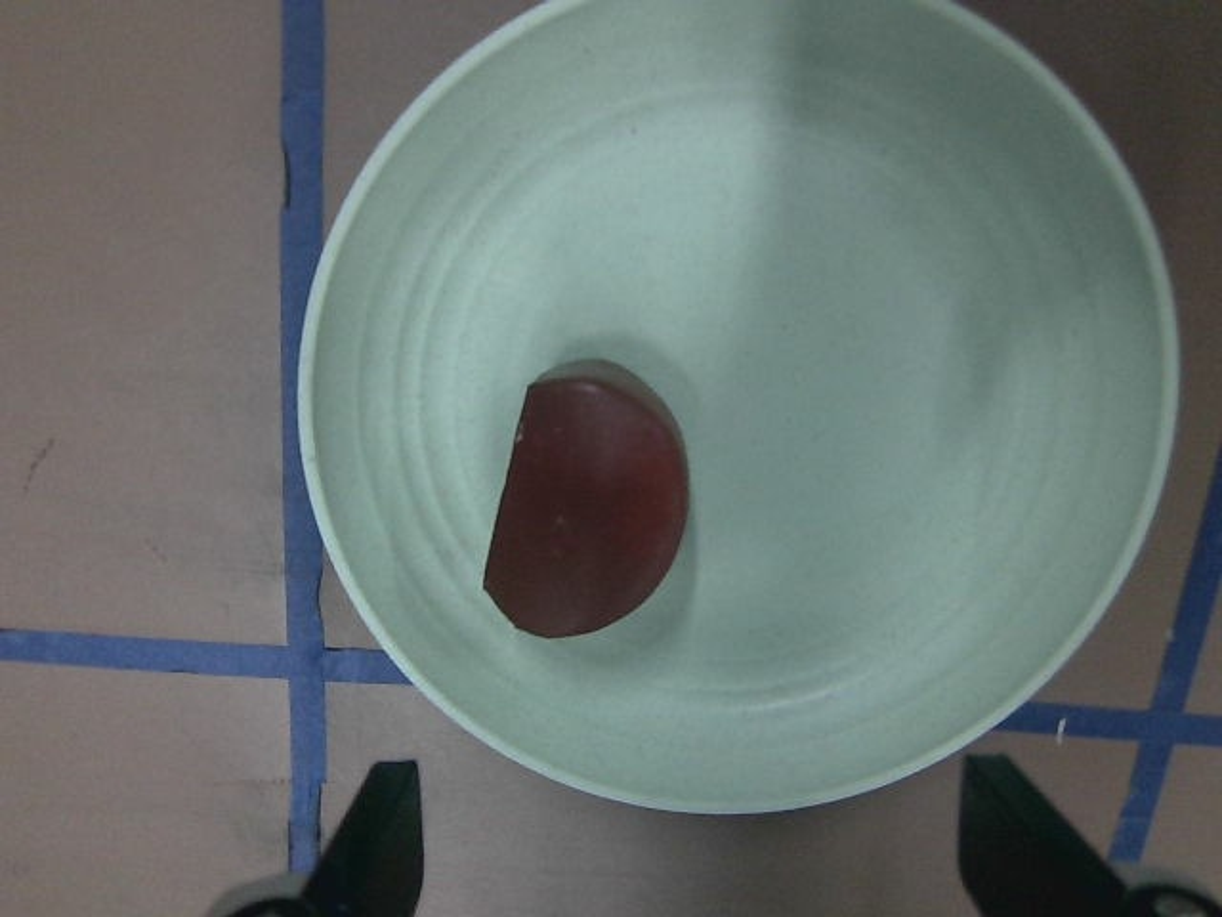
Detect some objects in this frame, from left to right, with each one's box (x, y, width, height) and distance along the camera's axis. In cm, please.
1. light green bowl: [300, 0, 878, 812], 21.4 cm
2. dark red plastic object: [483, 361, 204, 277], 19.0 cm

